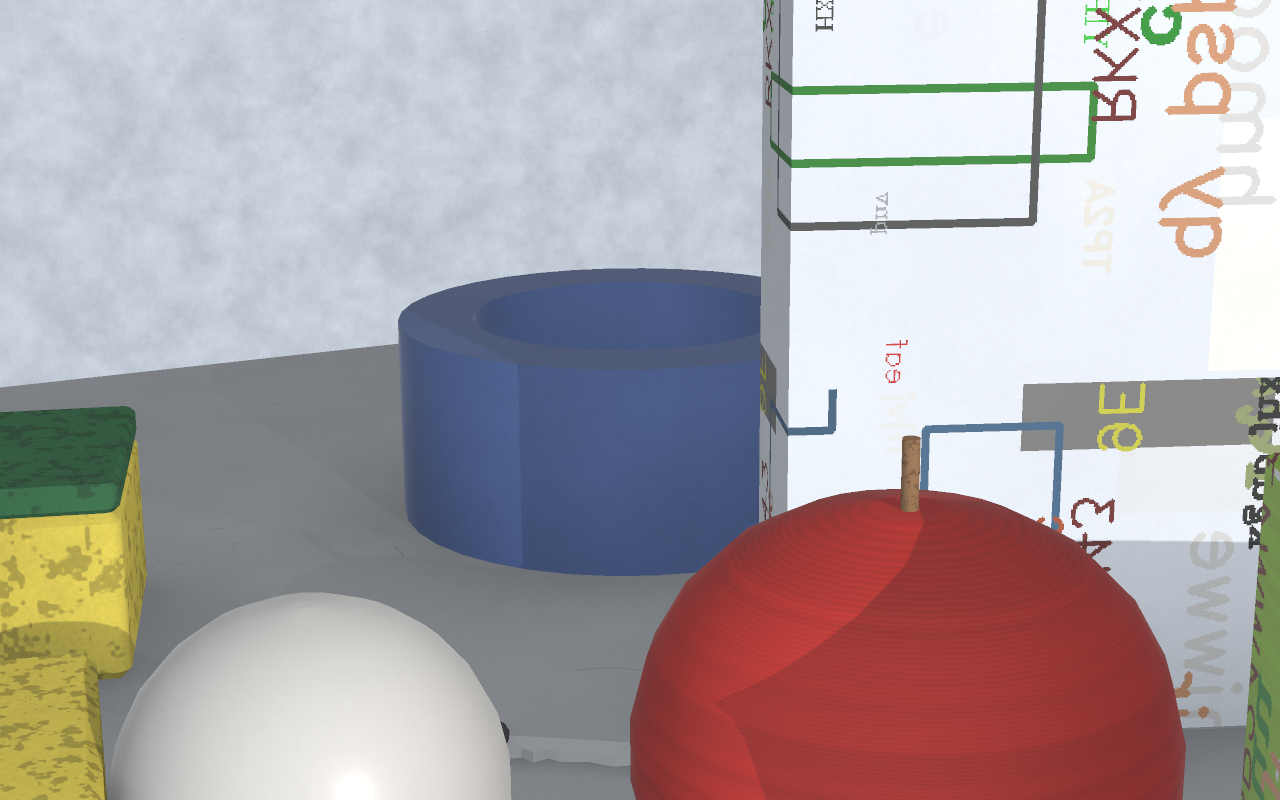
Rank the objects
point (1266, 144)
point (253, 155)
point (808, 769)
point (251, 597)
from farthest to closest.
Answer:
point (253, 155), point (251, 597), point (1266, 144), point (808, 769)

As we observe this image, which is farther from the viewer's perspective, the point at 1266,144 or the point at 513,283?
the point at 513,283

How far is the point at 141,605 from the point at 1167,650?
214mm

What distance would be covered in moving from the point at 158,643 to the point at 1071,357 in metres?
0.197

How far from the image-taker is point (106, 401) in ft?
2.040

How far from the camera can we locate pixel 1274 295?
0.367 metres

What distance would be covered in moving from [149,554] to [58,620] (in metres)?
0.080

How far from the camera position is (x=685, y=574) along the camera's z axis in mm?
472

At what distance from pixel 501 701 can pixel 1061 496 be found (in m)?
0.114

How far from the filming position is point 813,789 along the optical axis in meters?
0.262

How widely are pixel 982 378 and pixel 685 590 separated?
95 millimetres

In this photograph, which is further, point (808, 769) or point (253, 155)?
point (253, 155)

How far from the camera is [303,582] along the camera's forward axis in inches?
18.46

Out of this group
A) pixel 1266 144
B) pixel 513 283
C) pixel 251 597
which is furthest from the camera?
pixel 513 283

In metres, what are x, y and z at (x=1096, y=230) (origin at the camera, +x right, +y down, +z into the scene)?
(0.079, -0.029, 0.361)

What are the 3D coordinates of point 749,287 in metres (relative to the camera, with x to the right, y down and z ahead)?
(0.028, -0.029, 0.542)

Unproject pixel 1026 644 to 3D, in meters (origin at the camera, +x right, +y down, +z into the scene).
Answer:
(0.049, 0.031, 0.265)

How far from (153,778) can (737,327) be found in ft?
0.934

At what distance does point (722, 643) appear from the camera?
27.5cm

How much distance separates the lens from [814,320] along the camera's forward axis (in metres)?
0.361

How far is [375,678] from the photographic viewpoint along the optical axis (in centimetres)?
28.2

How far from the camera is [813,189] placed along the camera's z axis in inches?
13.99
